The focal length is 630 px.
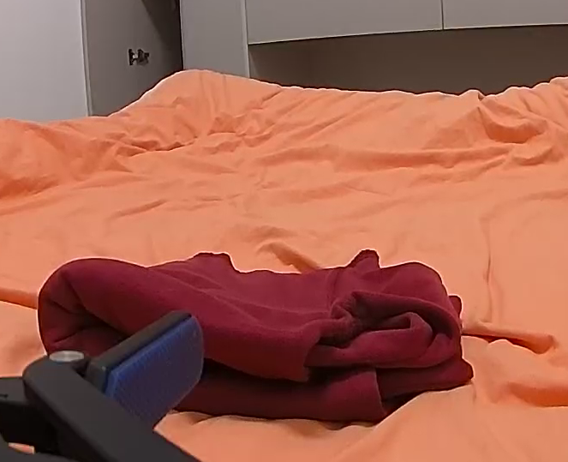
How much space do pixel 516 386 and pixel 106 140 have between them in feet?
3.405

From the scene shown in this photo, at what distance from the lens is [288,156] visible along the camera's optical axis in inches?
47.11

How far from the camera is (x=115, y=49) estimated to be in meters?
2.309

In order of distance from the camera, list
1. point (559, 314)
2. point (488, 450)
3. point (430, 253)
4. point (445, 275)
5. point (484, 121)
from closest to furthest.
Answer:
1. point (488, 450)
2. point (559, 314)
3. point (445, 275)
4. point (430, 253)
5. point (484, 121)

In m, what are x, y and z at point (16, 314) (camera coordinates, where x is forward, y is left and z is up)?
(0.435, 0.197, -0.063)

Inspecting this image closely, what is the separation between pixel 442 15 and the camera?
1.846 m

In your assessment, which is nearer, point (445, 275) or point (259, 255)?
point (445, 275)

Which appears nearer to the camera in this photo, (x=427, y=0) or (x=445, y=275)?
(x=445, y=275)

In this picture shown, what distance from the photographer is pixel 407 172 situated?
978 millimetres

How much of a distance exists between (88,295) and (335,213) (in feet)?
1.653

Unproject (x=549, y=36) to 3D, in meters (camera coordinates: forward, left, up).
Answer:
(1.808, -0.824, 0.609)

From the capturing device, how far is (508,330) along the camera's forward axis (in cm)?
43.1

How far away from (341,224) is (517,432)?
49.2cm

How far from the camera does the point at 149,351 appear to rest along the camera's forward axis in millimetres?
121

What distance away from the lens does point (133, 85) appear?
241.6 centimetres

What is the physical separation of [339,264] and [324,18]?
61.87 inches

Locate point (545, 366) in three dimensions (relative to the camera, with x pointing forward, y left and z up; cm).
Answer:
(37.6, -16.3, -9.0)

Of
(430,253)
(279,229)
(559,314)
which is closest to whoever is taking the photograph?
(559,314)

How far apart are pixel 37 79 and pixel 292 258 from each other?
169.6cm

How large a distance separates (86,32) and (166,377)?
2292 mm

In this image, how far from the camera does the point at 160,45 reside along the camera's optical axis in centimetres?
252.9

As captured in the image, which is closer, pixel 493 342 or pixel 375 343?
pixel 375 343

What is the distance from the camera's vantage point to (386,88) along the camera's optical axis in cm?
217.4
